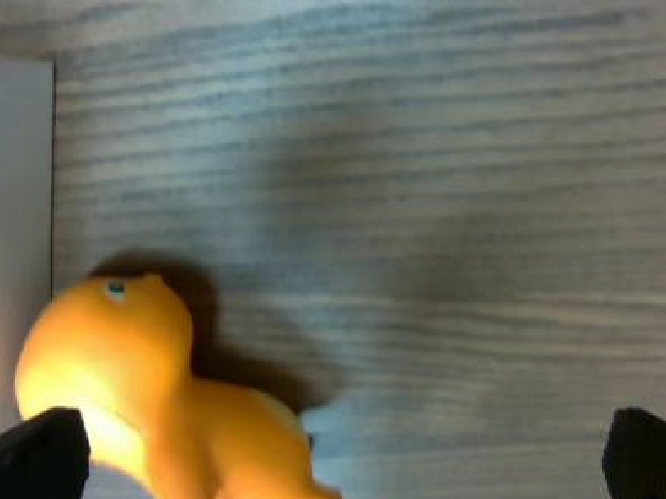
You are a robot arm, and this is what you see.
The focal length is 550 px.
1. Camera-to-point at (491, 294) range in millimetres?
243 millimetres.
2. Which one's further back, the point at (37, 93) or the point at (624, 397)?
The point at (624, 397).
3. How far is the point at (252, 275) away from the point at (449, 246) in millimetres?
87 millimetres.
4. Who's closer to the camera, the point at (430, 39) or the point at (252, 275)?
The point at (430, 39).
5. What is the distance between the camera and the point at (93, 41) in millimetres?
210 millimetres.
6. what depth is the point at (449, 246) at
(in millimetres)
236 millimetres.
